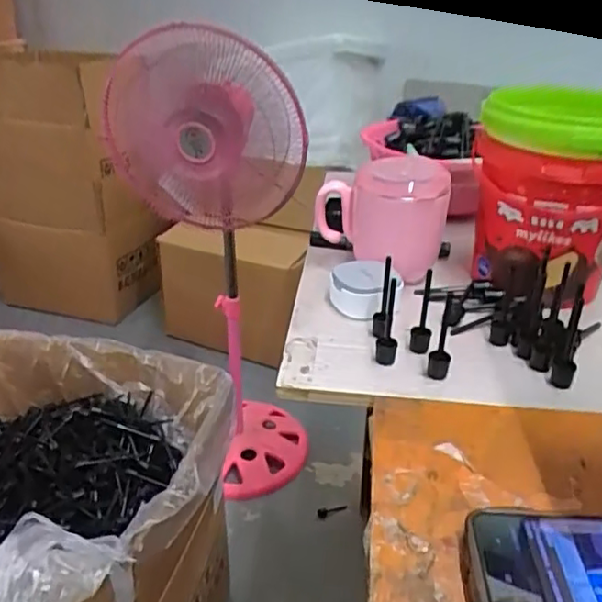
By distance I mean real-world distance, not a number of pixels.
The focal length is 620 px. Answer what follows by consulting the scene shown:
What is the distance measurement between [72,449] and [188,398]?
0.168 meters

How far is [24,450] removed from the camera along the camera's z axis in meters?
0.829

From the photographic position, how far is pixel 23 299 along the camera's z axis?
1913 millimetres

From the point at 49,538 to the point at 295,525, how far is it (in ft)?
2.194

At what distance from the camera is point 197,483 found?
2.268 feet

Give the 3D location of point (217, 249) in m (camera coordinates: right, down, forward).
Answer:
(-0.204, -0.126, 1.507)

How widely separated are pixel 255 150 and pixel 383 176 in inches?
30.69

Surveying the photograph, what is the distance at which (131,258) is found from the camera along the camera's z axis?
1.748 meters

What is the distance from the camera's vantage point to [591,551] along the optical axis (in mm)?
278

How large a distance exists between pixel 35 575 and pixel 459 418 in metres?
0.406

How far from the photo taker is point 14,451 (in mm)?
832

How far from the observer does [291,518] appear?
1212 mm

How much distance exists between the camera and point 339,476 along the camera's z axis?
1.329m

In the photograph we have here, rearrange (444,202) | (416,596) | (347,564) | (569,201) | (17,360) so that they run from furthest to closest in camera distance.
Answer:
(347,564), (17,360), (444,202), (569,201), (416,596)

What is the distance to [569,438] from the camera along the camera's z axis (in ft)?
1.168

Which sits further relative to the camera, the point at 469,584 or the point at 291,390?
the point at 291,390

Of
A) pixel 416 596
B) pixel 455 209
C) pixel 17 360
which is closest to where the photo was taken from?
pixel 416 596

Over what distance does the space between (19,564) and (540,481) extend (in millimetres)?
463

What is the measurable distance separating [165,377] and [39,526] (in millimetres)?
307

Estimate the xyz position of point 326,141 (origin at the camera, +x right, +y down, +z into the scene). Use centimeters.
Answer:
(6.5, -41.1, 160.4)

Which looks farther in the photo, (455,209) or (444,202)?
(455,209)

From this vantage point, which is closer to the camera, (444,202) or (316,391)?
(316,391)

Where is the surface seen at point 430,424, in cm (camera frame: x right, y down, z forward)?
(7.9, 7.5, 37.6)
